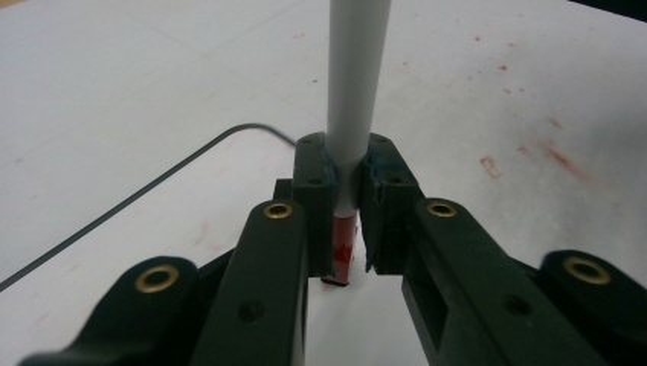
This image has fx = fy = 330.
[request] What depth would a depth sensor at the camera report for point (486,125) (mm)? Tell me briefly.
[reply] That's 200 mm.
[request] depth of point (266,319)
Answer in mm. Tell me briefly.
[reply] The camera is 47 mm from point (266,319).
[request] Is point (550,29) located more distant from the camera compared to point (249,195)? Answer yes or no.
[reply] Yes
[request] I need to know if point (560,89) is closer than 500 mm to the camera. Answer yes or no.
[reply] Yes
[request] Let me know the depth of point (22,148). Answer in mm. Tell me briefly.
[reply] Roughly 167 mm.
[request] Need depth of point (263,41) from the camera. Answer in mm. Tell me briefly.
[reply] The depth is 241 mm.
